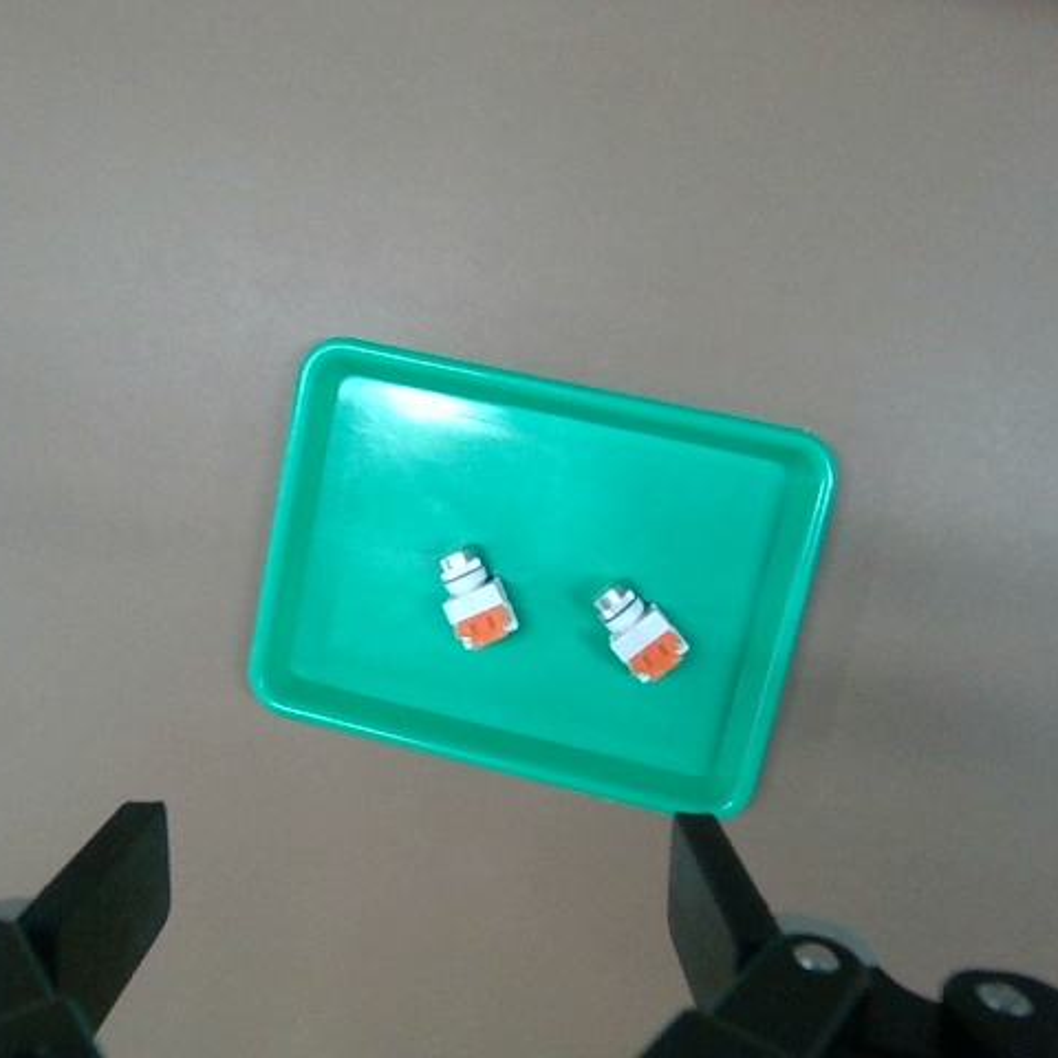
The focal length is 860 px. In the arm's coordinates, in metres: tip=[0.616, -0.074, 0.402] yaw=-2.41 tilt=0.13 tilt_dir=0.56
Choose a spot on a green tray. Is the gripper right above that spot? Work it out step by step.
Green tray: at (583, 490)
Spot straight below the gripper: (536, 590)
Error right in the picture ≈ 0.032 m
Error up in the picture ≈ 0.065 m
Picture right, in the arm's axes = (cos(yaw), sin(yaw)) = (cos(-2.41), sin(-2.41)) = (-0.744, -0.668)
Picture up, in the arm's axes = (-sin(yaw), cos(yaw)) = (0.668, -0.744)
Move = error right · picture right + error up · picture up = 0.032 · (-0.744, -0.668) + 0.065 · (0.668, -0.744) = (0.020, -0.070) m
Goal = tip + move = (0.616, -0.074) + (0.020, -0.070) = (0.636, -0.144) m
Distance to move = √(0.020² + (-0.070)²) = 0.073 m
Lined up (within 0.02 m)? 0.073 ≥ 0.02, so no
